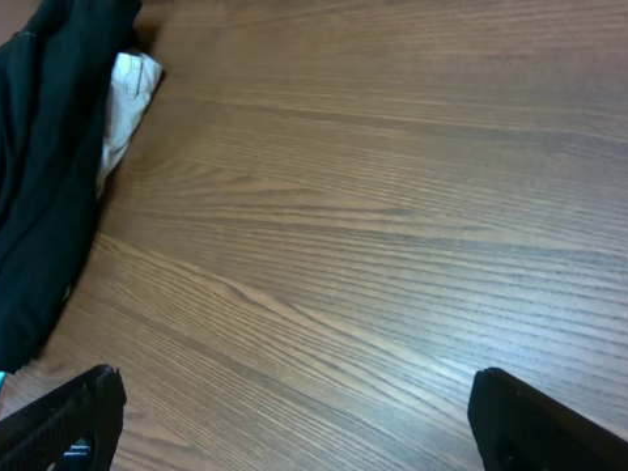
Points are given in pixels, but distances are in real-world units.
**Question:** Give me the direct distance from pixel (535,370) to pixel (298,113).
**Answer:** approx 0.351 m

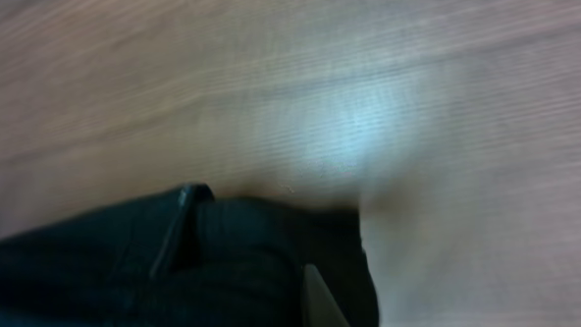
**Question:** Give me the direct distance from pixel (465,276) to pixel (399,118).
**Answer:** approx 0.135 m

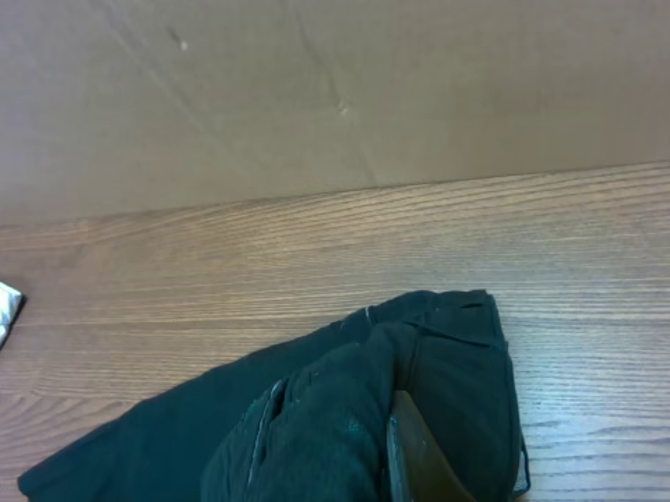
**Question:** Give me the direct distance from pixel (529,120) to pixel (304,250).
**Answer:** approx 0.278 m

